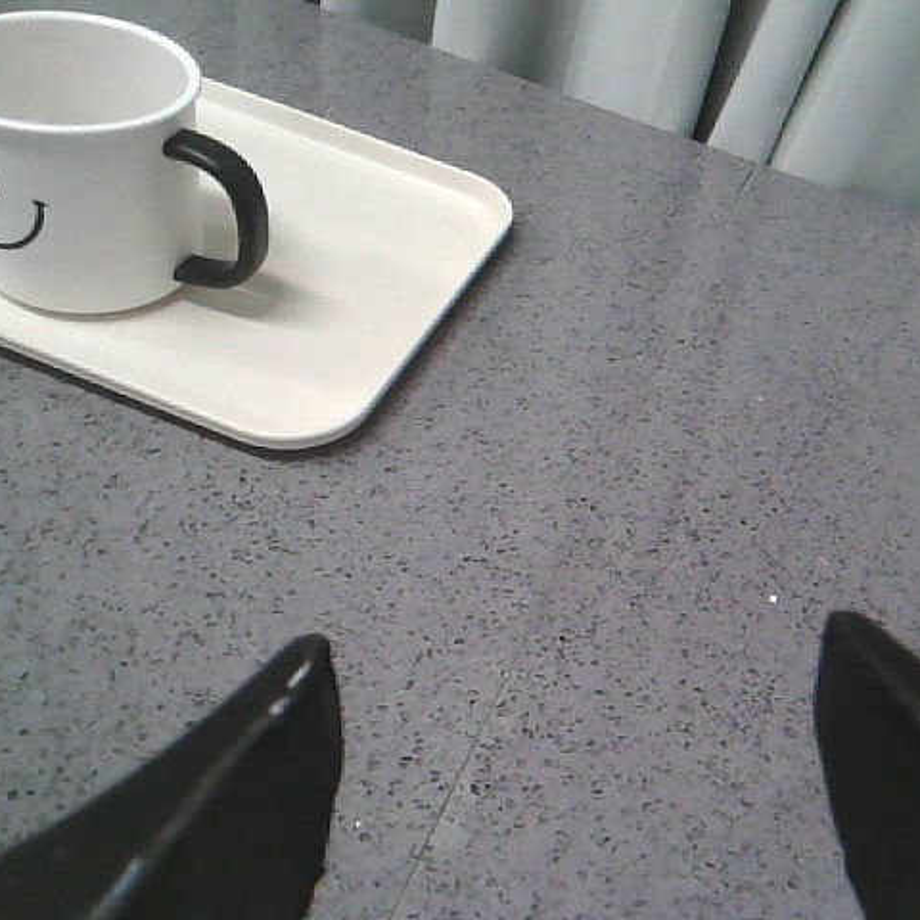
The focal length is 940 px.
The separation between the fingertips and the mug measures 30.2 centimeters.
The off-center distance of the handle from the gripper centerline is 14.5 centimeters left.
The gripper, to aim squarely at the handle, must move in the image up.
In the pointing direction, the distance still to close between the jaws and the handle is 26.3 centimeters.
